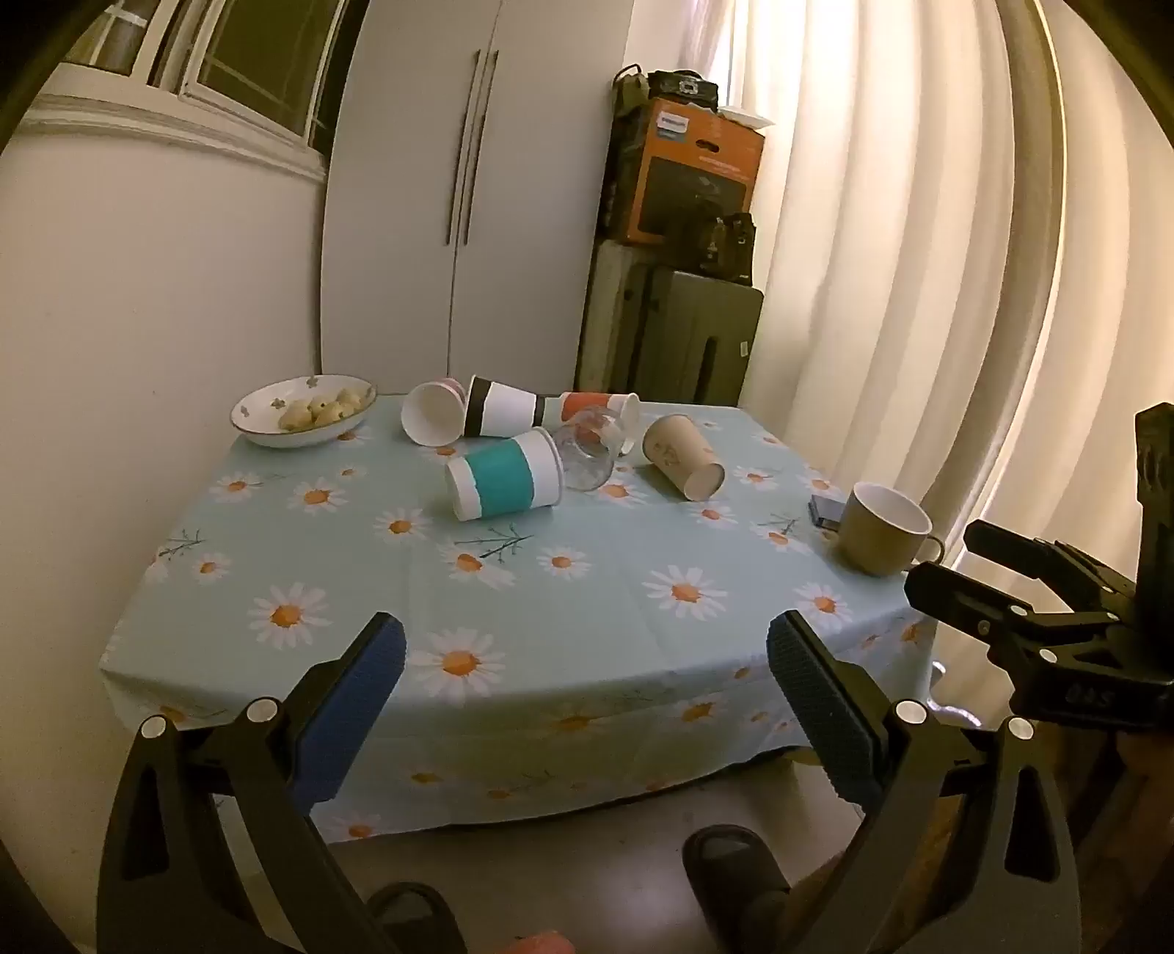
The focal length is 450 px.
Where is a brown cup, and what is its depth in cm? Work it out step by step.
Position in the image: (682, 457)
Opposite edges: (653, 422), (716, 491)
Span in pixels = √((716 − 653)² + (491 − 422)²) = 93 px
Actual span ≈ 10.5 cm
Depth = focal length × actual span / span in pixels = 450 × 10.5 / 93 = 50.8 cm
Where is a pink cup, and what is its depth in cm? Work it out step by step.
Position in the image: (434, 412)
Opposite edges: (429, 381), (439, 447)
Span in pixels = √((439 − 429)² + (447 − 381)²) = 67 px
Actual span ≈ 7.7 cm
Depth = focal length × actual span / span in pixels = 450 × 7.7 / 67 = 51.7 cm
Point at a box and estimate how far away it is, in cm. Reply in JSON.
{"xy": [701, 150], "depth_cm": 115.1}
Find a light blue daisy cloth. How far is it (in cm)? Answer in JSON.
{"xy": [514, 588], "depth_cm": 33.4}
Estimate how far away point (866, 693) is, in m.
0.07
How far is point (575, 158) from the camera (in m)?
1.33
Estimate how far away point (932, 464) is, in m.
0.76
